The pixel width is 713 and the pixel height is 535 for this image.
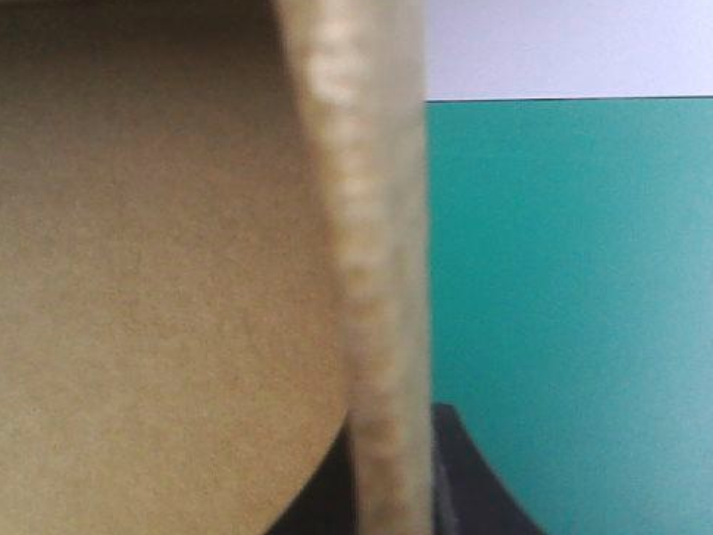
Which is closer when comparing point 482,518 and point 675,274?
point 482,518

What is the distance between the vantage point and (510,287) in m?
0.48

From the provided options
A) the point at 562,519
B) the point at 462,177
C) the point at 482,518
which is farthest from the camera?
the point at 462,177

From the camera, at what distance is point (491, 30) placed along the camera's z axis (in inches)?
23.67

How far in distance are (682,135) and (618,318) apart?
13.6 centimetres

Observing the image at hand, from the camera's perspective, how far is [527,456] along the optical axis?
416 mm

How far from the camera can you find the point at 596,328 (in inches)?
17.04

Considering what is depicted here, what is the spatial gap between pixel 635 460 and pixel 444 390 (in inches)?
4.85

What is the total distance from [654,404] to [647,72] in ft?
0.80

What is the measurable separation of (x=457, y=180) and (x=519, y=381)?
17.4cm

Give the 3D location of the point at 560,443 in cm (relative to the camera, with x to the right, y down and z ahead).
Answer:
(11.6, 10.0, 41.0)

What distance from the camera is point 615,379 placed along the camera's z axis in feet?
1.35

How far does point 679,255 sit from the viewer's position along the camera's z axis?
429mm

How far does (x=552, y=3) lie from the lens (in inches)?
22.91

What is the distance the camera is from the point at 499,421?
43.4 cm

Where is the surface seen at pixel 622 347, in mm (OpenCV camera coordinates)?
(156, 47, 419)

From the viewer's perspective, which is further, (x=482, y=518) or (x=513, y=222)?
(x=513, y=222)

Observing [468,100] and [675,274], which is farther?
[468,100]

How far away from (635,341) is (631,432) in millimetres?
54

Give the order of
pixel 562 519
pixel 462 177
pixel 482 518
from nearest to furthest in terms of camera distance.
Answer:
pixel 482 518 → pixel 562 519 → pixel 462 177

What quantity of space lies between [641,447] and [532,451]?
0.06 m

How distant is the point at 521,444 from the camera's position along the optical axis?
42.1 centimetres

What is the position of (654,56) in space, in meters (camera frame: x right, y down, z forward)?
(0.212, -0.150, 0.509)
